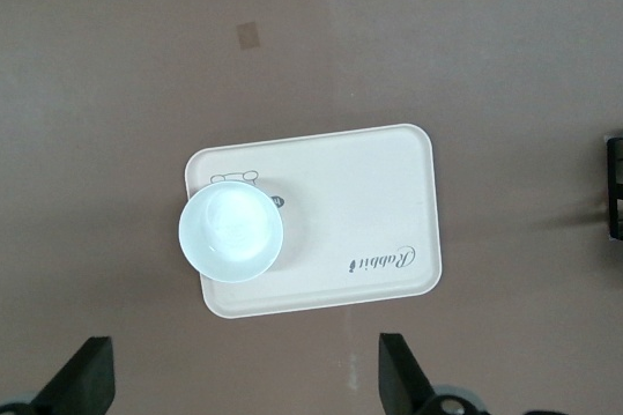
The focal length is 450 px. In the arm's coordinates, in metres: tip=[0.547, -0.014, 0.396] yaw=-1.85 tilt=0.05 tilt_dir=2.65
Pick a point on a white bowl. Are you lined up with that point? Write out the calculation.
White bowl: at (230, 231)
Going straight down, the gripper lands at: (271, 180)
Gap right in the picture ~ -0.051 m
Gap up in the picture ~ -0.061 m
Picture right, in the arm's axes = (cos(yaw), sin(yaw)) = (cos(-1.85), sin(-1.85)) = (-0.276, -0.961)
Picture up, in the arm's axes = (-sin(yaw), cos(yaw)) = (0.961, -0.276)
Move = gap right * picture right + gap up * picture up = -0.051 * (-0.276, -0.961) + (-0.061) * (0.961, -0.276) = (-0.045, 0.066) m
Target = tip + move = (0.547, -0.014) + (-0.045, 0.066) = (0.502, 0.052) m
Length of the move = sqrt((-0.045)**2 + 0.066**2) = 0.080 m
Lined up (within 0.02 m)? 0.080 >= 0.02, so no
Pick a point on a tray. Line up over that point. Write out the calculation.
Tray: at (354, 197)
Going straight down, the gripper lands at: (271, 180)
Gap right in the picture ~ 0.103 m
Gap up in the picture ~ -0.023 m
Picture right, in the arm's axes = (cos(yaw), sin(yaw)) = (cos(-1.85), sin(-1.85)) = (-0.276, -0.961)
Picture up, in the arm's axes = (-sin(yaw), cos(yaw)) = (0.961, -0.276)
Move = gap right * picture right + gap up * picture up = 0.103 * (-0.276, -0.961) + (-0.023) * (0.961, -0.276) = (-0.051, -0.093) m
Target = tip + move = (0.547, -0.014) + (-0.051, -0.093) = (0.496, -0.107) m
Length of the move = sqrt((-0.051)**2 + (-0.093)**2) = 0.106 m
Lined up before the move (within 0.02 m)? 0.106 >= 0.02, so no
